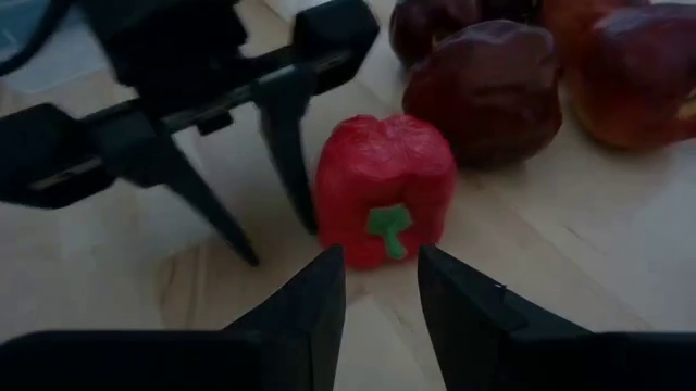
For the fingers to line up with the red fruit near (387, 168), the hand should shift 0.003 m to the right.
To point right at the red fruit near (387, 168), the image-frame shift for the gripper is up.
